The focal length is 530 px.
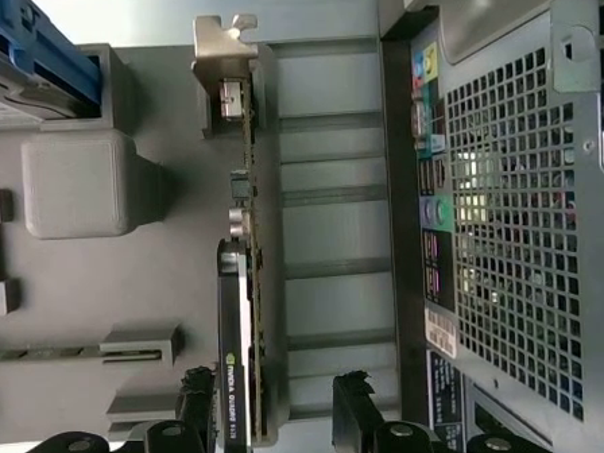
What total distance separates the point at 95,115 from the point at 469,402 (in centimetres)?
23.6

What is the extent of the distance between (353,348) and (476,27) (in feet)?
0.57

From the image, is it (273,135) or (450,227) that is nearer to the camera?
(450,227)

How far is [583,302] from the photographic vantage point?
0.16 metres

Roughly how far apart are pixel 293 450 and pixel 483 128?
200 millimetres

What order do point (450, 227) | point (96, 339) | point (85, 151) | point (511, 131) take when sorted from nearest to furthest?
point (85, 151), point (511, 131), point (450, 227), point (96, 339)

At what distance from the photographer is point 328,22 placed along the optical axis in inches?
11.21

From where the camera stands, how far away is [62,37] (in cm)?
18.2

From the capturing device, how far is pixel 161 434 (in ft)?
0.32

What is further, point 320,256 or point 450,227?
point 320,256

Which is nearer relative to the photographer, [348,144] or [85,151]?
[85,151]

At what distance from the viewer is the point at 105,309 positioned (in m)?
0.28

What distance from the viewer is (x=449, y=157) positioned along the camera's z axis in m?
0.24

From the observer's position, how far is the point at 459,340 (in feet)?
0.81

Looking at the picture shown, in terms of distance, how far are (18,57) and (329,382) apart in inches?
8.92

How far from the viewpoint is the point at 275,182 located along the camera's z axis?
0.927 feet

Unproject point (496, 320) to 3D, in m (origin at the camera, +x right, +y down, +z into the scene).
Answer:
(0.073, 0.036, 0.209)

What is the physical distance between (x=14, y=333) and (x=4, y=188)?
0.256 ft

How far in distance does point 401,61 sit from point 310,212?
0.09 m

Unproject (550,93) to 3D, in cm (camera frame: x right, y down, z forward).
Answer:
(7.3, -3.9, 16.4)

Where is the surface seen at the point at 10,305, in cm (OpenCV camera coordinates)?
(-15.2, 4.1, 26.3)

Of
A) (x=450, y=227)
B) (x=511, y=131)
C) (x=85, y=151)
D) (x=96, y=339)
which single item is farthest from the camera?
(x=96, y=339)

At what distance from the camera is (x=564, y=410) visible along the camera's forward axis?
17.0cm
